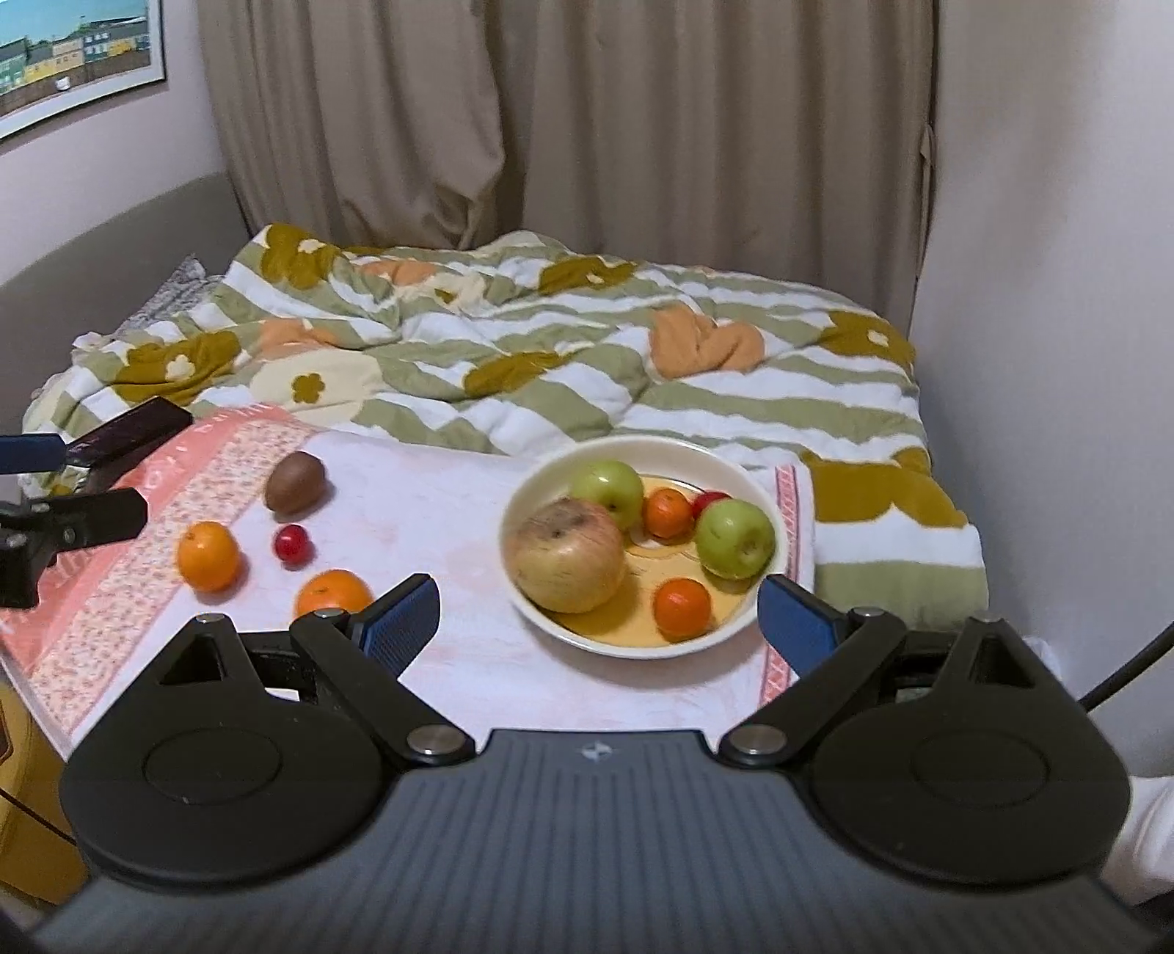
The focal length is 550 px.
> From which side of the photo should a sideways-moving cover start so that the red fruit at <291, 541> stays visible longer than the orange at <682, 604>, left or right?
right
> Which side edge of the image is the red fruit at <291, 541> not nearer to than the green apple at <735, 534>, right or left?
right
